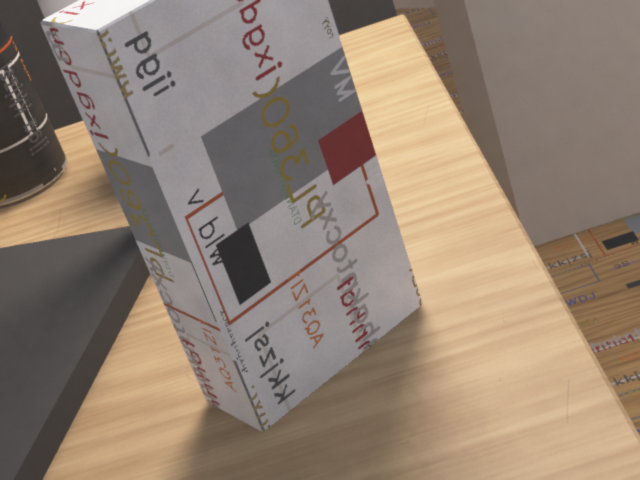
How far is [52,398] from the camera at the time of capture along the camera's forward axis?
21.26 inches

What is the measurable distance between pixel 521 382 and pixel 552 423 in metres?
0.029

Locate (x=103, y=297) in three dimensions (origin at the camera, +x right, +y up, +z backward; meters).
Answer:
(-0.105, -0.028, -0.603)

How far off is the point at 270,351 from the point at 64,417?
0.355ft

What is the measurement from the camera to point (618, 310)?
6.100ft

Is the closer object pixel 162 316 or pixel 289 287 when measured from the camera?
pixel 289 287

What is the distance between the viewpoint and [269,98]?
0.467 m

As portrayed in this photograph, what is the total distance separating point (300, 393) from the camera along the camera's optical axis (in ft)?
1.672

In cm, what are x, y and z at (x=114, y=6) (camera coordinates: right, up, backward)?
(-7.1, 8.1, -43.2)

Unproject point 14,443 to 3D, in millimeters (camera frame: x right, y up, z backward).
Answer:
(-128, -85, -519)

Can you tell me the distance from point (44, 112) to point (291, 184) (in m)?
0.339

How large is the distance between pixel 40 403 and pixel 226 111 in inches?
6.66

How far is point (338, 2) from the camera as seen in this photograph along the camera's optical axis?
1047mm

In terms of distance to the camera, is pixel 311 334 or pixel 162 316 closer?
pixel 311 334

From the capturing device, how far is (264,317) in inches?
19.23

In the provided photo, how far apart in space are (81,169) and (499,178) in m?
1.429

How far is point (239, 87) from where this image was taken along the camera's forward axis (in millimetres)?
457

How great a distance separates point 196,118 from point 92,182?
332 mm

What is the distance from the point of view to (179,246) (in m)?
0.461

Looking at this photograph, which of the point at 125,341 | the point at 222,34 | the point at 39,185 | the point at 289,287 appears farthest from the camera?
the point at 39,185

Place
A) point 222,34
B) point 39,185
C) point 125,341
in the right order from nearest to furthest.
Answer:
point 222,34 → point 125,341 → point 39,185

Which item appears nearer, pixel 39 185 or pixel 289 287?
pixel 289 287

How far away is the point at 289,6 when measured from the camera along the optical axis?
46.3 centimetres
